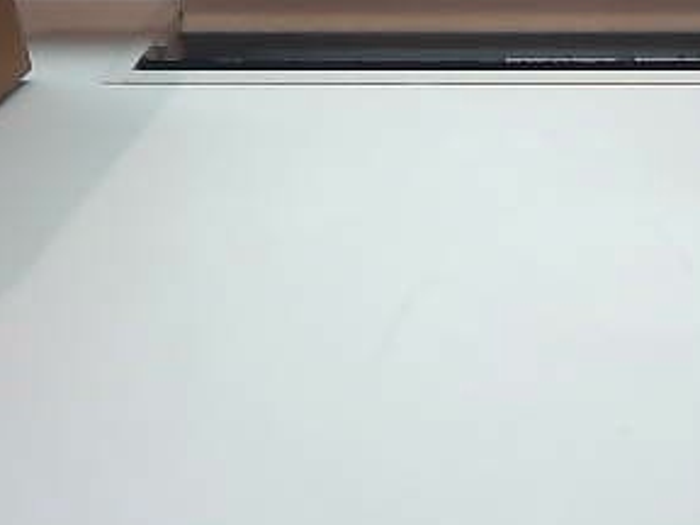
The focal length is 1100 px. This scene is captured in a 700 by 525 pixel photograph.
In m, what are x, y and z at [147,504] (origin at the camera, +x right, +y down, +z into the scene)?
(-0.056, 0.067, 0.335)

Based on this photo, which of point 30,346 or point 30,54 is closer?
point 30,346

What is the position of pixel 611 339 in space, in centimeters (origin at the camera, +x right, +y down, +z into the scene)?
(8.9, 2.7, 37.7)

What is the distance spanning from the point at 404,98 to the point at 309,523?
0.928 feet

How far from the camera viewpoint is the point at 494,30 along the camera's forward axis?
0.637 metres

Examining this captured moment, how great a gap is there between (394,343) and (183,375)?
0.070m

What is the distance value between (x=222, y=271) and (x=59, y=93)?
20.4 cm

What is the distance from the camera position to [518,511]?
1.038 ft

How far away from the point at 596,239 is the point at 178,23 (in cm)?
33.8

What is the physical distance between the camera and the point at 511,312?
1.298 feet

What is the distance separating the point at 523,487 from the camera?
1.064 ft

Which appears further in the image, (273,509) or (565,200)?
(565,200)

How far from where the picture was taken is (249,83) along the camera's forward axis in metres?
0.583

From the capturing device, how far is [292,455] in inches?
13.59

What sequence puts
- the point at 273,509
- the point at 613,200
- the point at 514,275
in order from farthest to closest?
1. the point at 613,200
2. the point at 514,275
3. the point at 273,509

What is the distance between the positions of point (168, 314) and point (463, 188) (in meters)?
0.136

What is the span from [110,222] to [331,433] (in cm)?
16.6

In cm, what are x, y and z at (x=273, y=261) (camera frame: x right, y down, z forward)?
(-2.9, -0.1, 43.7)

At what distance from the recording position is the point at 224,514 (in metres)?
0.329

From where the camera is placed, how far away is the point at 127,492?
1.114 ft

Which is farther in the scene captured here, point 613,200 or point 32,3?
point 32,3

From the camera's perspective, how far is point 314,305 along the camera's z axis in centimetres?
40.9

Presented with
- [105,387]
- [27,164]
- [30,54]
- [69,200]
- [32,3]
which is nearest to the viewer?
[105,387]
